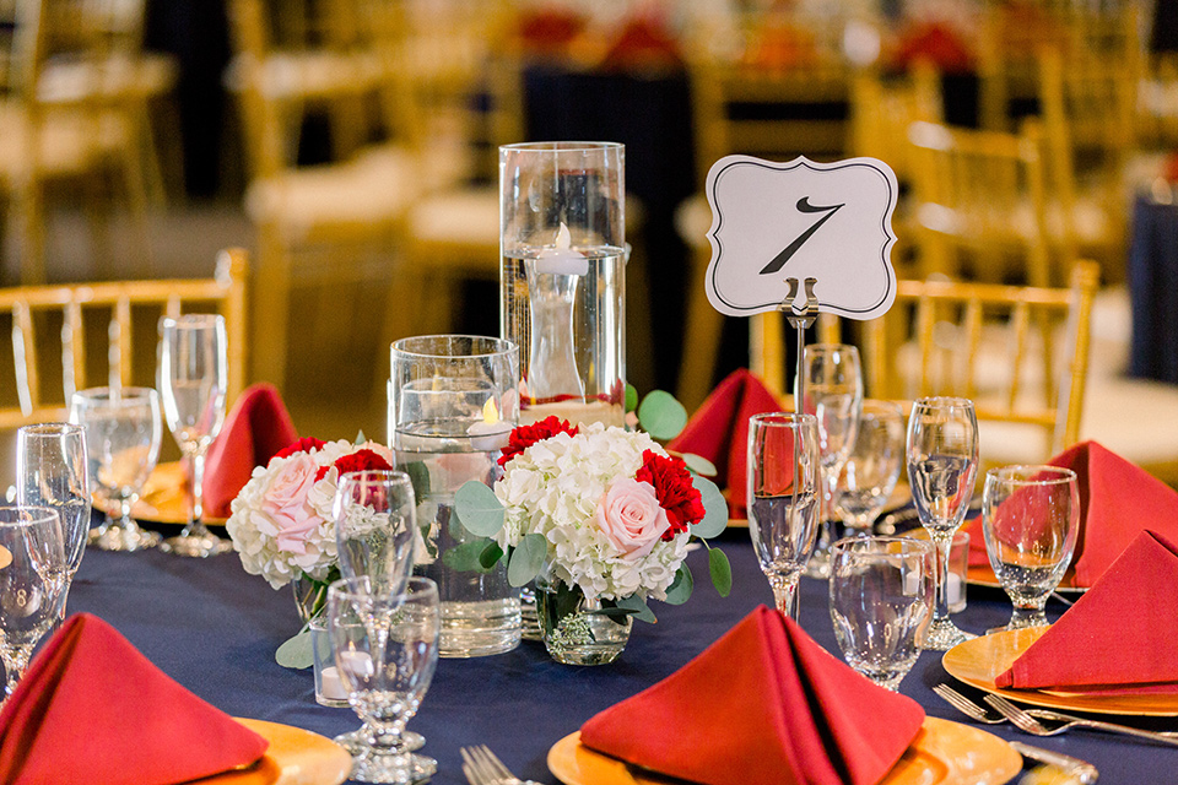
Check whether the width of the champagne flute at pixel column 943, row 491 is under 0.1 meters.
1: No
2: Yes
2
Check whether the width of the white table number card is under 0.24 meters.
1: Yes
2: No
1
Check whether the width of the glass cylinder vase at pixel column 566, row 277 is under 0.14 meters.
1: No
2: Yes
2
real length of the champagne flute at pixel column 943, row 491?
1: 0.21 meters
2: 0.84 meters
3: 0.53 meters
4: 0.33 meters
1
